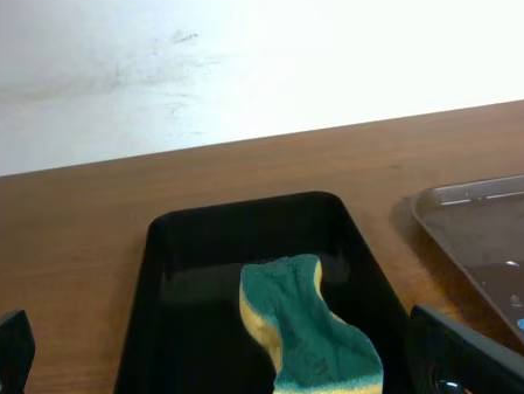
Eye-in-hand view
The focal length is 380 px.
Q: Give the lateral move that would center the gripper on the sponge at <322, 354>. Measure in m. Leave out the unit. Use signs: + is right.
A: 0.063
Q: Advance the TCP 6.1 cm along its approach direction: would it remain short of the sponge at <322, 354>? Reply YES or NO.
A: YES.
